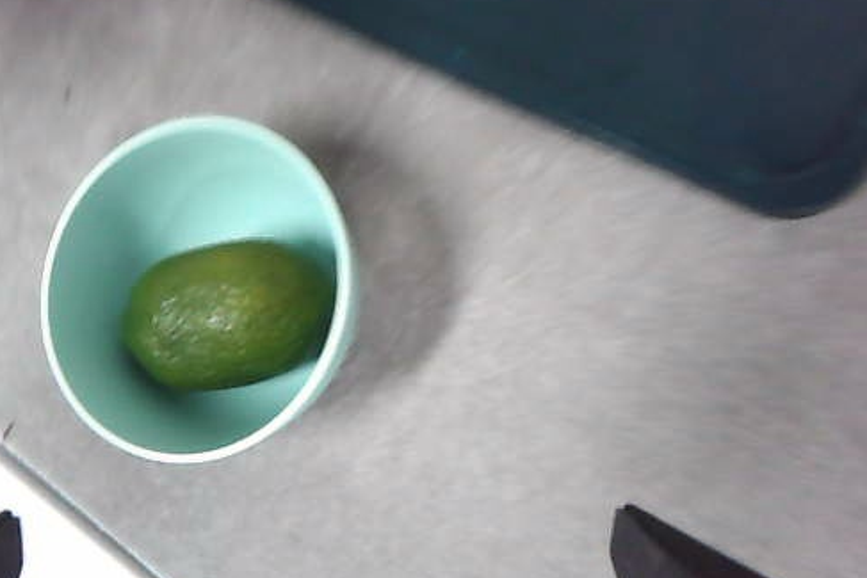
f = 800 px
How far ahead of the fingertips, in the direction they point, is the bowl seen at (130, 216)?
21.3 centimeters.
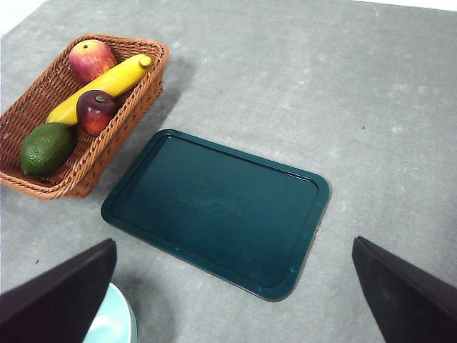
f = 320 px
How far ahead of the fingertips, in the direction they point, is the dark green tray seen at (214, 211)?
25.4 centimeters.
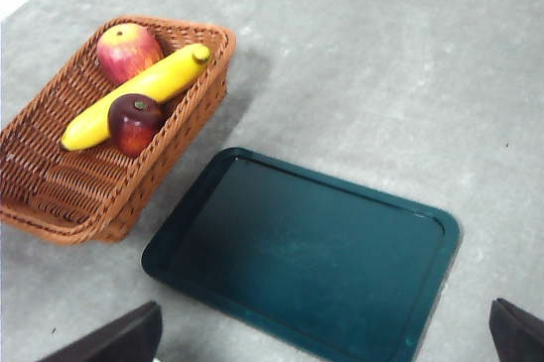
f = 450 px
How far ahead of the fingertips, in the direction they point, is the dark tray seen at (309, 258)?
25.6 centimeters.
